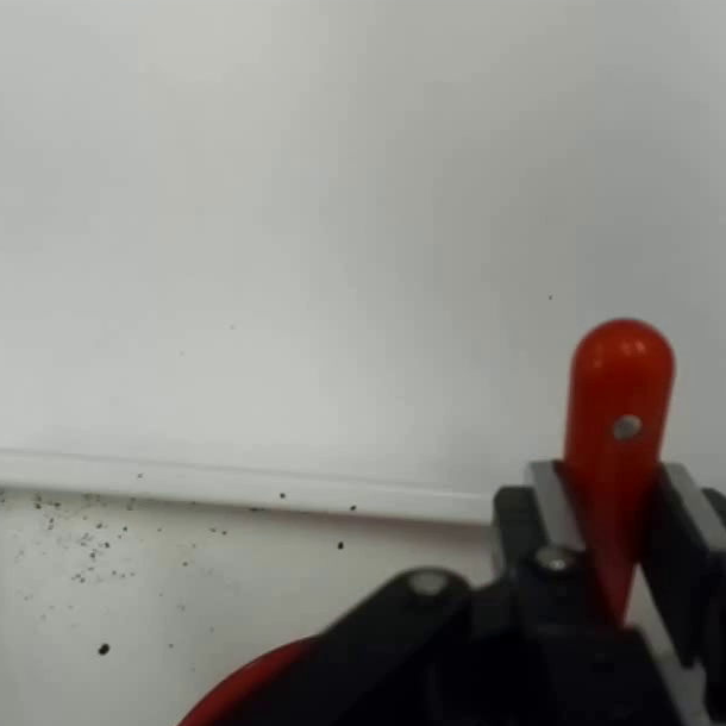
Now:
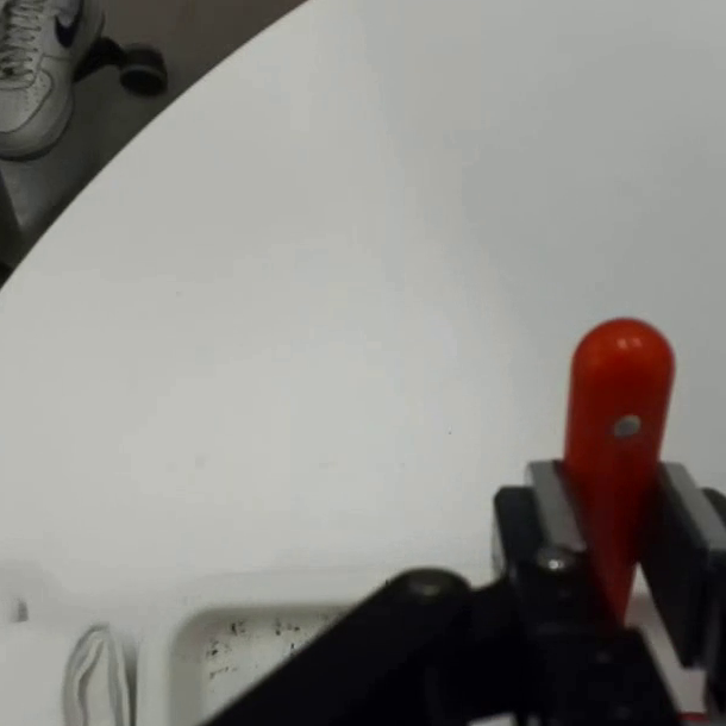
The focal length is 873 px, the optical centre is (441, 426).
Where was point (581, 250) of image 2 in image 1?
[392, 153]
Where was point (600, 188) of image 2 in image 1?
[421, 88]
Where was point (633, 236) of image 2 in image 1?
[447, 147]
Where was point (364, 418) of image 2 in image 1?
[149, 299]
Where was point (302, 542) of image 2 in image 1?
[74, 418]
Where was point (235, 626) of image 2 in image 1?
out of view
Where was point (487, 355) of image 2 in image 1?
[282, 251]
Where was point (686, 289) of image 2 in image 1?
[489, 212]
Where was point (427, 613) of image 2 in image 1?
on the gripper
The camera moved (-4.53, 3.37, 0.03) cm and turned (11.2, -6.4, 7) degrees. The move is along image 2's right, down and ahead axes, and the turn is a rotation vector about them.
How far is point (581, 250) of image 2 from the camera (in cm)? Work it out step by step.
Same point in image 1: (392, 153)
Lens distortion: small
Without the rotation = (392, 153) rotated by (-11.2, 6.4, -7) degrees = (468, 334)
Shift in x = 468 - 581 = -113 px
Pixels from centre = 468 - 441 = 27 px
Depth = (focal length * move right - pixels from centre * move ahead) / shift = (873 * (-4.53) - 27 * 0.03) / (-113) = (-3954.69 - 0.81) / (-113) = -3955.5 / (-113) = 35.0 cm
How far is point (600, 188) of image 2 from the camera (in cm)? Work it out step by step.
Same point in image 1: (421, 88)
Lens distortion: small
Without the rotation = (421, 88) rotated by (-11.2, 6.4, -7) degrees = (488, 271)
Shift in x = 488 - 600 = -112 px
Pixels from centre = 488 - 441 = 47 px
Depth = (focal length * move right - pixels from centre * move ahead) / shift = (873 * (-4.53) - 47 * 0.03) / (-112) = (-3954.69 - 1.41) / (-112) = -3956.1 / (-112) = 35.3 cm
